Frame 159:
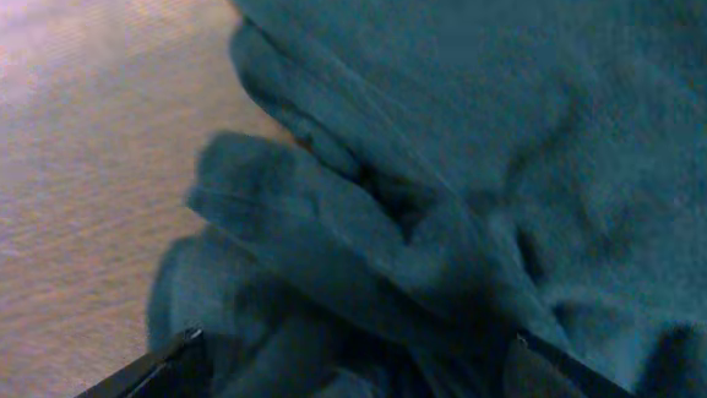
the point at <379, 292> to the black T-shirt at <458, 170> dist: 4.6 centimeters
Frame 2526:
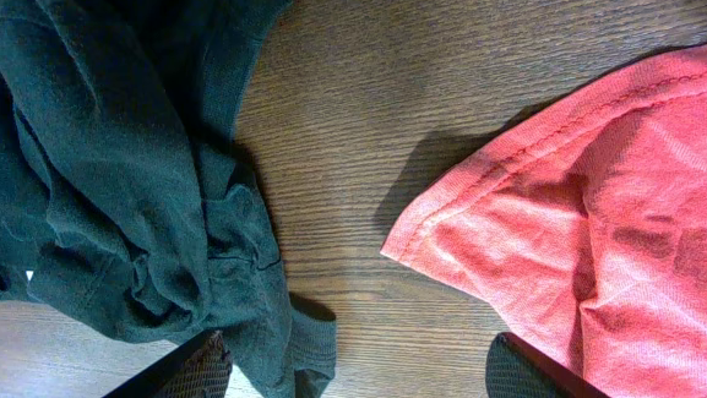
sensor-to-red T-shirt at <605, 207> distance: 12.9 centimeters
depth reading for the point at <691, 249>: 12.7 centimeters
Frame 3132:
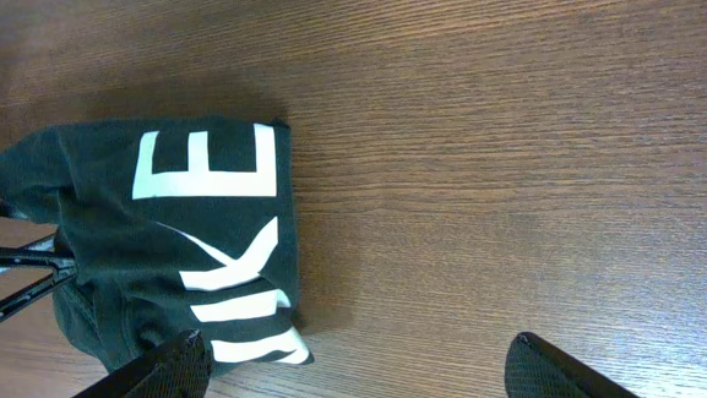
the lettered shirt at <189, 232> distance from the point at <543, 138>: 20.4 centimeters
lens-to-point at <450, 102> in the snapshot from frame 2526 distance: 14.8 centimeters
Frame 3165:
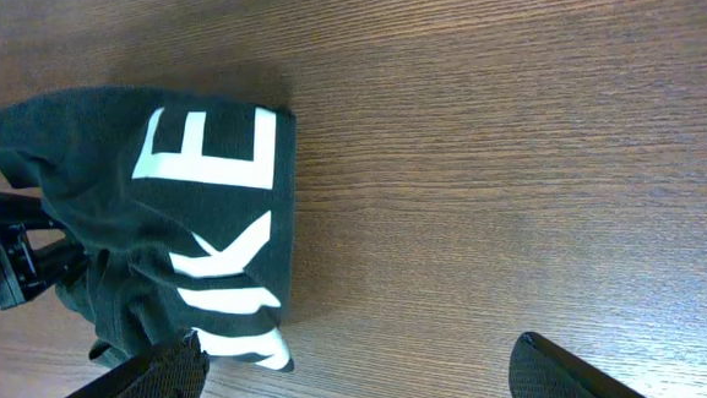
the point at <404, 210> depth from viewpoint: 25.3 centimeters
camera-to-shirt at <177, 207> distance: 22.0 centimeters
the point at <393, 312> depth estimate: 26.2 centimeters
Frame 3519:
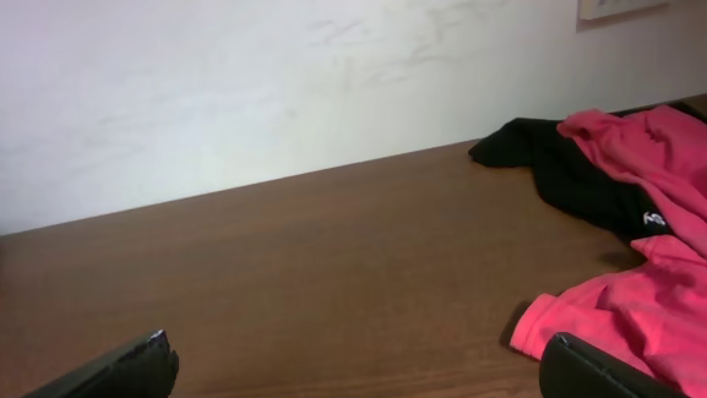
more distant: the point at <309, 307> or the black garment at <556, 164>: The black garment at <556, 164>
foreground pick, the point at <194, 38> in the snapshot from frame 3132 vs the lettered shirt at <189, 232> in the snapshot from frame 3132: The lettered shirt at <189, 232> in the snapshot from frame 3132
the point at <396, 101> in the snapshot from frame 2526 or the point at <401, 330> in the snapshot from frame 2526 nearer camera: The point at <396, 101> in the snapshot from frame 2526
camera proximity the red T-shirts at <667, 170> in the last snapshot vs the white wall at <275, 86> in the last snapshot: The red T-shirts
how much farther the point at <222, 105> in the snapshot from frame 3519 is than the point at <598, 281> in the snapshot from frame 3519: 27.2 centimeters
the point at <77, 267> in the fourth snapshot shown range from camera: 29.0 centimeters
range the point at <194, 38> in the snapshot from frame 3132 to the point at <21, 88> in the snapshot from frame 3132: 21.1 centimeters
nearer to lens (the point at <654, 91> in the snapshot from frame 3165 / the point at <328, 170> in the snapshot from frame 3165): The point at <654, 91> in the snapshot from frame 3165
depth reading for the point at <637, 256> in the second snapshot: 12.8 centimeters
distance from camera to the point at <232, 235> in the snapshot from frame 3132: 22.2 centimeters
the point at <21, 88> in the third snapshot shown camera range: 37.7 centimeters
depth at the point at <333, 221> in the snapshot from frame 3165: 27.1 centimeters
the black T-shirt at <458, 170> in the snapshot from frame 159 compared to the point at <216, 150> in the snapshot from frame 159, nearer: The black T-shirt at <458, 170> in the snapshot from frame 159
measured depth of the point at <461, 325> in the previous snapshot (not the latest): 24.8 centimeters
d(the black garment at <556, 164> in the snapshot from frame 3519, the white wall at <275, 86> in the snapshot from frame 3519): 38.8 centimeters
